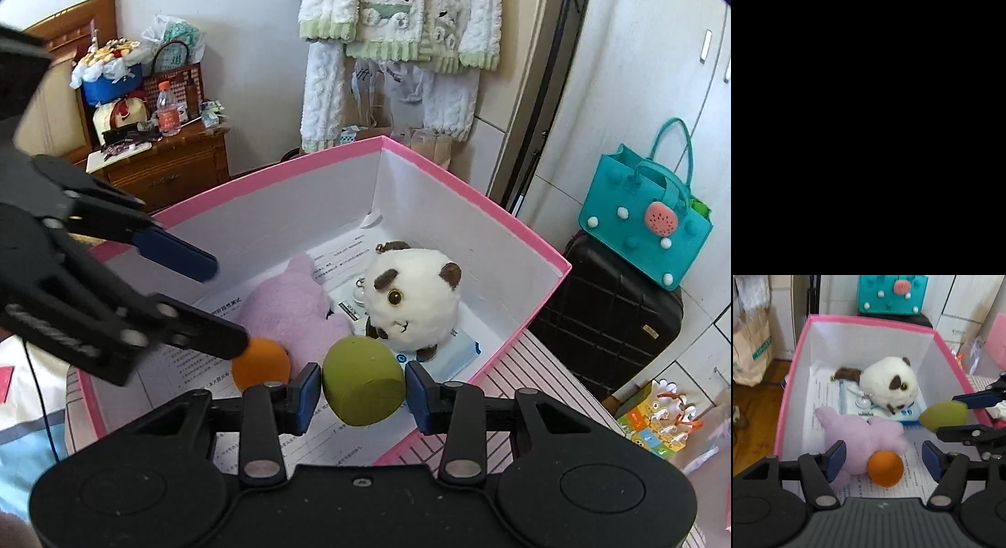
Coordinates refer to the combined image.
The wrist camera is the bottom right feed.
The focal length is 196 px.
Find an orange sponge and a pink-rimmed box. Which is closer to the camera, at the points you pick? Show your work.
Orange sponge: pixel (885, 468), depth ≈ 19.1 cm
Pink-rimmed box: pixel (788, 384), depth ≈ 16.0 cm
Comparison: 16.0 < 19.1
Closer to the camera: pink-rimmed box
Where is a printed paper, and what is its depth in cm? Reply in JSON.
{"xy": [915, 486], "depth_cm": 22.4}
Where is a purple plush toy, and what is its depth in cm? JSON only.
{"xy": [860, 436], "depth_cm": 21.1}
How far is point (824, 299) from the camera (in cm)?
84.3
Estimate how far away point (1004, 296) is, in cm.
88.8
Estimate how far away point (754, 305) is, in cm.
76.0
